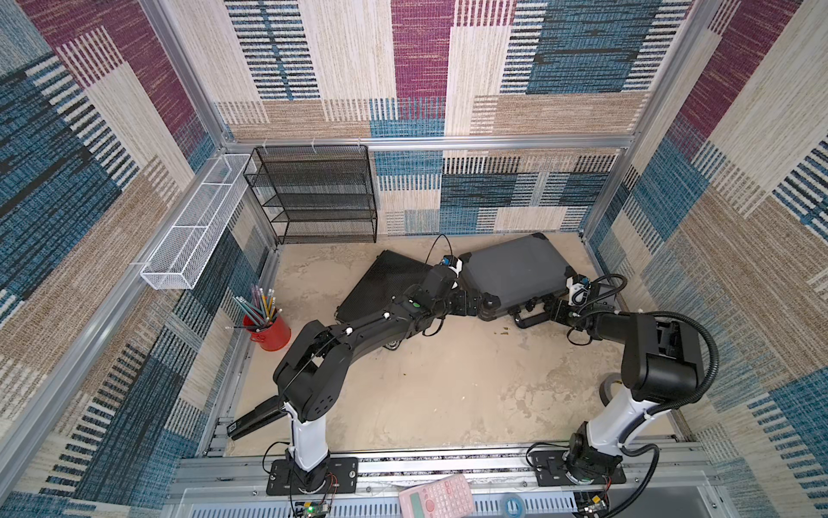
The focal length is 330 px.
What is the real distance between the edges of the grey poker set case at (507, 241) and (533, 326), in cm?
28.4
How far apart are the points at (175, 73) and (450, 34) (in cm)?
66.0
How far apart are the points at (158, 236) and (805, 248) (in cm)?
122.0
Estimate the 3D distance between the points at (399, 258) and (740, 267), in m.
0.837
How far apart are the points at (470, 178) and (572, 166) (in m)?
0.323
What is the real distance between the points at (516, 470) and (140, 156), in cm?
107.2
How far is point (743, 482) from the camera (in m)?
0.691
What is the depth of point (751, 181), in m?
0.640
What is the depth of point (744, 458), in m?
0.682
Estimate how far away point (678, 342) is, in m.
0.546
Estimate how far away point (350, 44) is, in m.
0.766
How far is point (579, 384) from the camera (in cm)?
88.3
